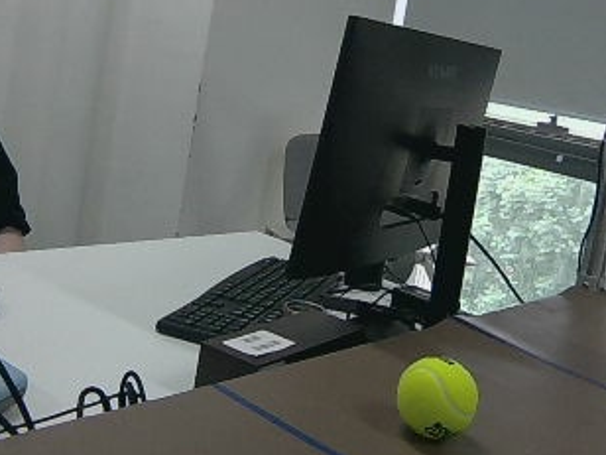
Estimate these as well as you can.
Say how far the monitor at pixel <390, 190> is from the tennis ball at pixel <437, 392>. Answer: 48.3cm
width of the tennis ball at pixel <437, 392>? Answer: 6.6cm
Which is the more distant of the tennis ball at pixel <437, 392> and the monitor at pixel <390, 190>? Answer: the monitor
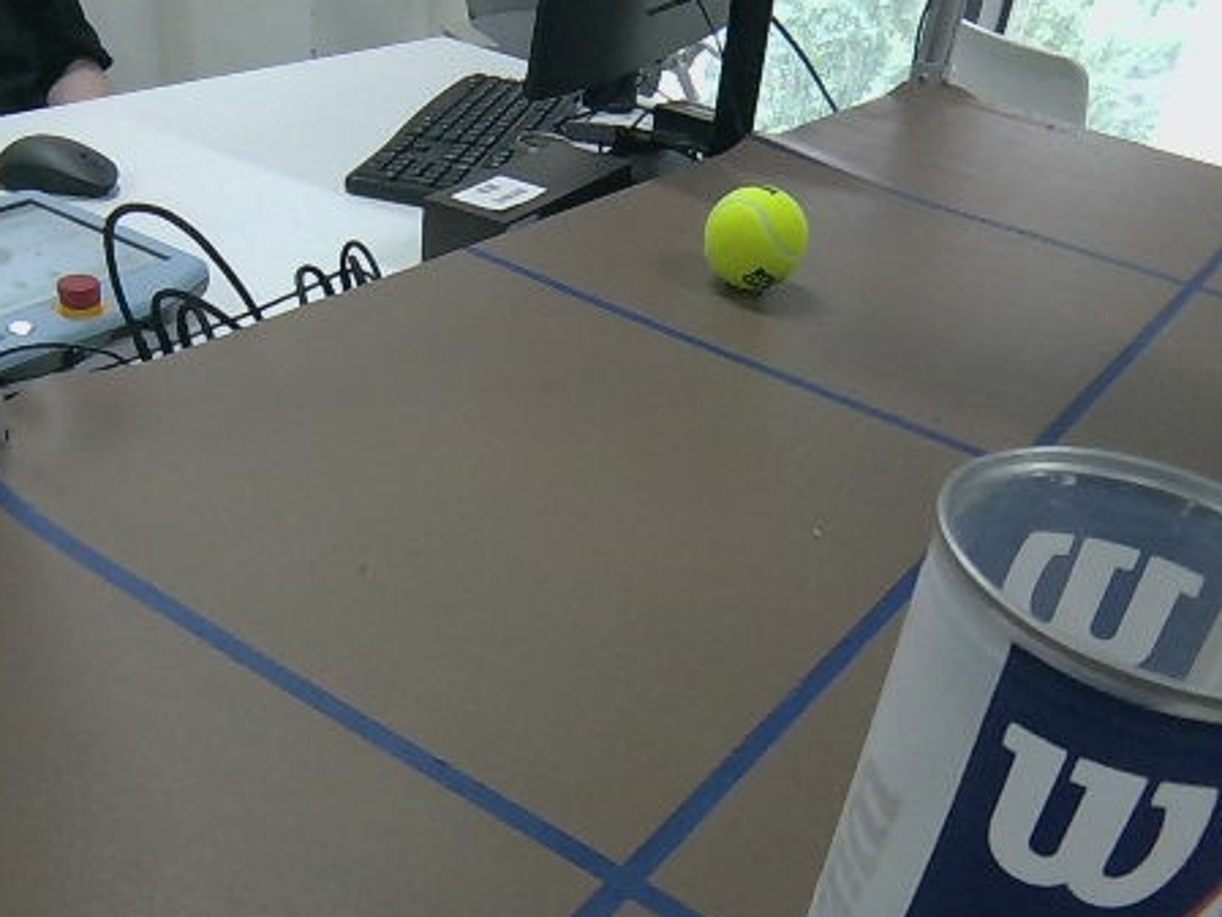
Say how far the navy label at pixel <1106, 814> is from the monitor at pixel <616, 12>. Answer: 101.8cm
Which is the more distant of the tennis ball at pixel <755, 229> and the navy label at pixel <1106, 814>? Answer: the tennis ball
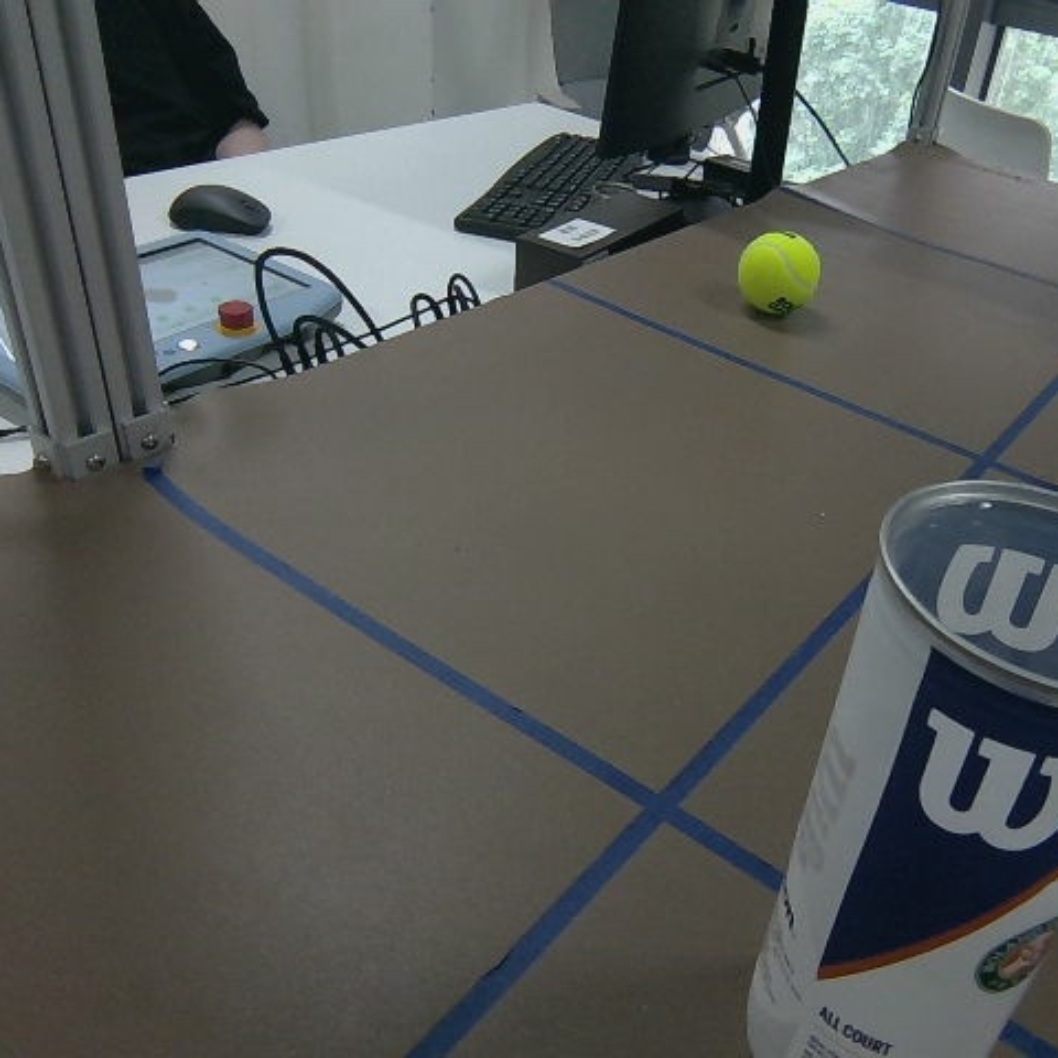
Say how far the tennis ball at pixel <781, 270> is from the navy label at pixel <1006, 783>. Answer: 67.1cm
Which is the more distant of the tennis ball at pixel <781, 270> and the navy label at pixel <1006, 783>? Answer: the tennis ball
